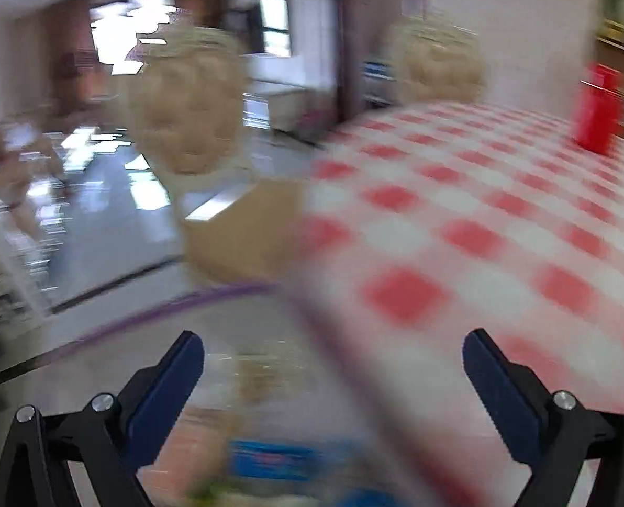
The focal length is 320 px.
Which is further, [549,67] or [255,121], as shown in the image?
[255,121]

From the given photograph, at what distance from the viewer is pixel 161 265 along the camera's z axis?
5.168 feet

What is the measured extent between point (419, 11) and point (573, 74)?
99.9cm

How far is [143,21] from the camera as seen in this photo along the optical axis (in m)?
3.359

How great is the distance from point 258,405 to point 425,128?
59.6 cm

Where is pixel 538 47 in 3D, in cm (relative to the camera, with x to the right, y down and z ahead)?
(102.3, -94.7, 97.2)

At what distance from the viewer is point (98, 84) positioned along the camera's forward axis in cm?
344.9

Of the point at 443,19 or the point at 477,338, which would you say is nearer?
the point at 477,338

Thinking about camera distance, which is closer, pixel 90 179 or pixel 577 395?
pixel 577 395

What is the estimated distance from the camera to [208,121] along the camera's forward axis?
897mm

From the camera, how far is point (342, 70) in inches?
94.79

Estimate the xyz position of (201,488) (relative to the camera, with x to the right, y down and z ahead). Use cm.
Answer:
(-9.0, 18.4, 19.2)

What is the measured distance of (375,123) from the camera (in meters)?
0.644

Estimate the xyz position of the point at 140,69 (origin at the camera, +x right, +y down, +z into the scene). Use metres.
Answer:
(-0.478, -0.489, 0.681)

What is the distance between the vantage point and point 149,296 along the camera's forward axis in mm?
1391

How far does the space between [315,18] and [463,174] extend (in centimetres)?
268.6

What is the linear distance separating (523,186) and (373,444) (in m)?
0.403

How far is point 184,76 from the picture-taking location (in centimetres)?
79.3

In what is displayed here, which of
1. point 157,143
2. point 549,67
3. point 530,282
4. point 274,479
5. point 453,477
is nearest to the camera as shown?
point 453,477

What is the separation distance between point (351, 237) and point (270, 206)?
2.175ft

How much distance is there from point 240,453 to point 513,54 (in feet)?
5.772

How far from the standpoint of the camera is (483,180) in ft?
1.337

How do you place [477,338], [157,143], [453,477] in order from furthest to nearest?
[157,143] → [453,477] → [477,338]
